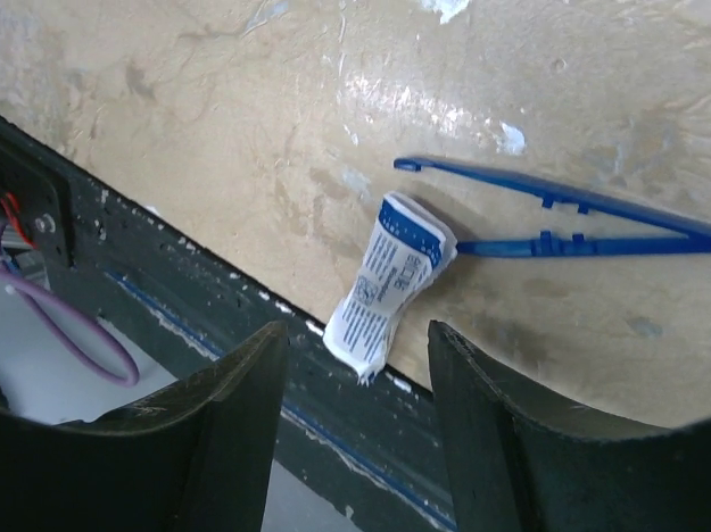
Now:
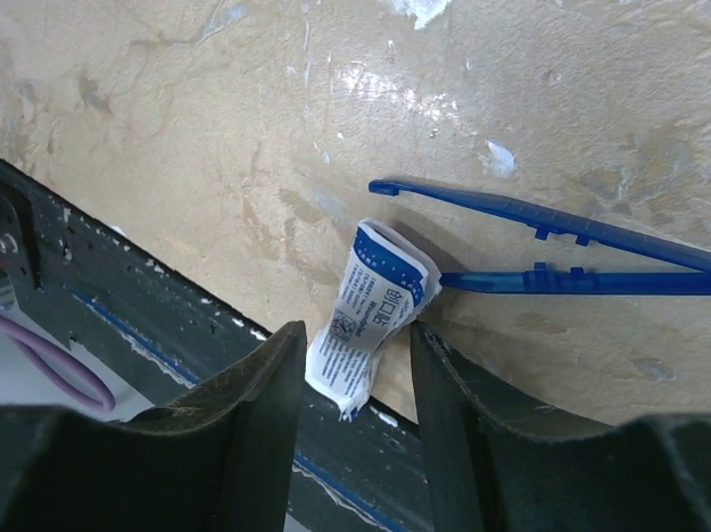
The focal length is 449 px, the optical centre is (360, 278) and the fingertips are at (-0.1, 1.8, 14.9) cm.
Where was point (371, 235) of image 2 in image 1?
[395, 206]
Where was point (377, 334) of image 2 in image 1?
[396, 299]
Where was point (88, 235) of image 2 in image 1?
[123, 216]
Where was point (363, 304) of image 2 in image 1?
[385, 270]
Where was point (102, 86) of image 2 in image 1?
[148, 75]
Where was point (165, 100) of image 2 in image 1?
[207, 88]
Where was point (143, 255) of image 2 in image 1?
[176, 233]
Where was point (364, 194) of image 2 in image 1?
[389, 172]
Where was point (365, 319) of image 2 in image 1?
[387, 285]
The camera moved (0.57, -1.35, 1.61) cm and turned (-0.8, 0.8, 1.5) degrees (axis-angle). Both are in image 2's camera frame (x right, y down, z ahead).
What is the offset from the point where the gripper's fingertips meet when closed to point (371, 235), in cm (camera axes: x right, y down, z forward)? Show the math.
Same point in image 1: (395, 206)
Lens distortion: small
With the camera's turn undone = (395, 206) rotated by (0.8, -0.8, -1.5) degrees = (387, 199)
Disparity in y = 199 - 235 = -36 px
Pixels from centre = 199 - 278 = -79 px
Depth = (focal length * move down - pixels from centre * move ahead) / disparity = (449 * (-1.35) - (-79) * 1.61) / (-36) = (-606.15 - (-127.19)) / (-36) = -478.96 / (-36) = 13.3 cm
Right of the camera = (x - centre x) * depth / focal length = (371 - 360) * 13.3 / 449 = 0.3 cm
Down from the camera = (y - centre y) * depth / focal length = (235 - 278) * 13.3 / 449 = -1.3 cm
From the fingertips = (right, down, depth) - fingertips = (0.3, -1.3, 13.3) - (-0.1, 1.8, 14.9) = (0.4, -3.1, -1.6) cm
Between the fingers? no
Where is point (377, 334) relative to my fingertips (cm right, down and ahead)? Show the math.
Same point in image 1: (396, 299)
Lens distortion: small
With the camera's turn undone = (396, 299) rotated by (0.8, -0.8, -1.5) degrees = (390, 292)
Disparity in y = 292 - 334 = -42 px
Pixels from centre = 292 - 278 = 14 px
Depth = (focal length * move down - pixels from centre * move ahead) / disparity = (449 * (-1.35) - 14 * 1.61) / (-42) = (-606.15 - 22.54) / (-42) = -628.69 / (-42) = 15.0 cm
Right of the camera = (x - centre x) * depth / focal length = (377 - 360) * 15.0 / 449 = 0.6 cm
Down from the camera = (y - centre y) * depth / focal length = (334 - 278) * 15.0 / 449 = 1.9 cm
From the fingertips = (right, down, depth) - fingertips = (0.6, 1.9, 15.0) - (-0.1, 1.8, 14.9) = (0.7, 0.1, 0.1) cm
Between the fingers? yes
